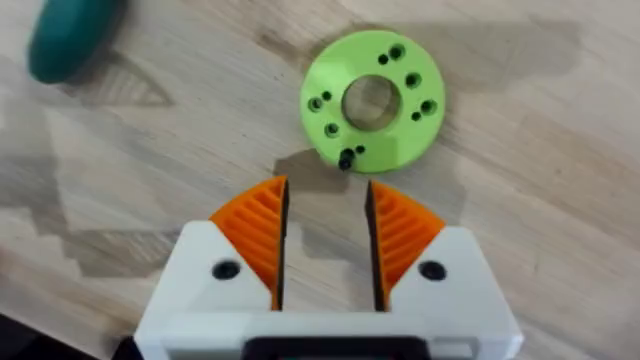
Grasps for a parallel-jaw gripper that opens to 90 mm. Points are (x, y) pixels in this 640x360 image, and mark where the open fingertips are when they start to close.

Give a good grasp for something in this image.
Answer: [[276, 101], [380, 110]]

